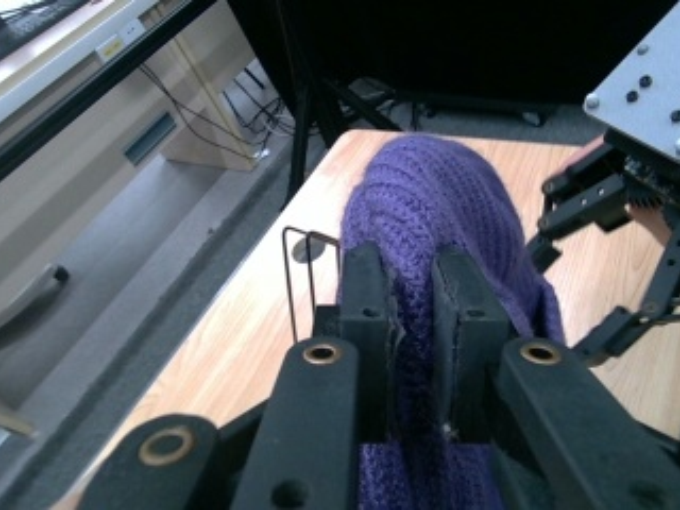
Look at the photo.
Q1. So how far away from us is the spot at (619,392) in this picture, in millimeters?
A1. 388

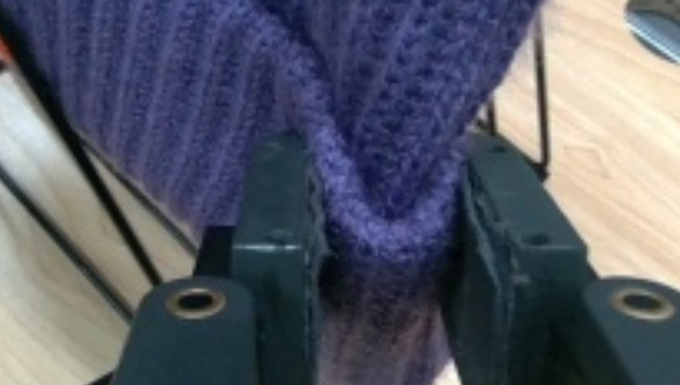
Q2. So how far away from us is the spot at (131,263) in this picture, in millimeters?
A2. 259

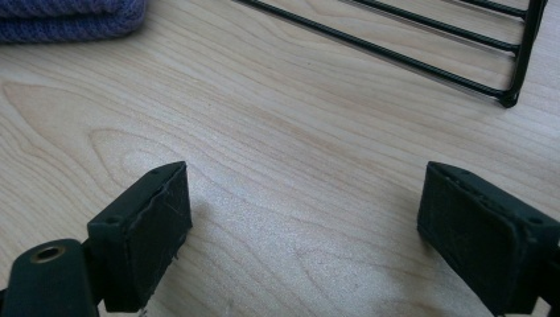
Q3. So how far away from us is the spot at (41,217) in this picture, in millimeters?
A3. 102

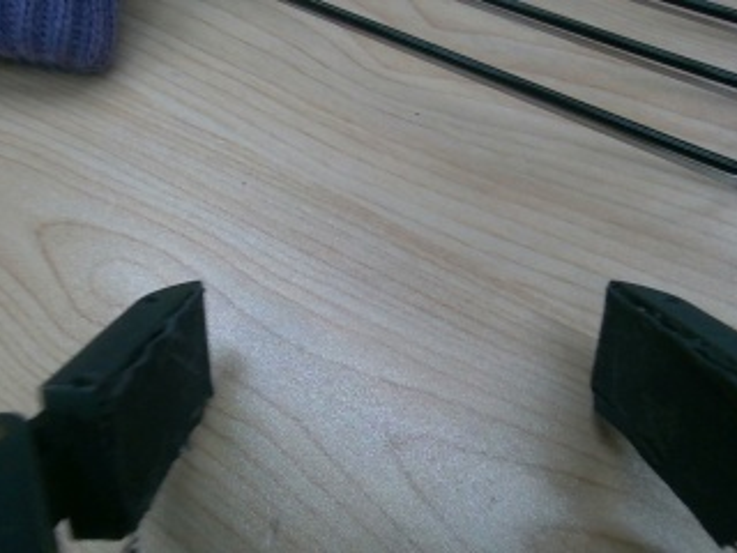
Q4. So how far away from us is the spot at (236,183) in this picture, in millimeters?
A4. 127

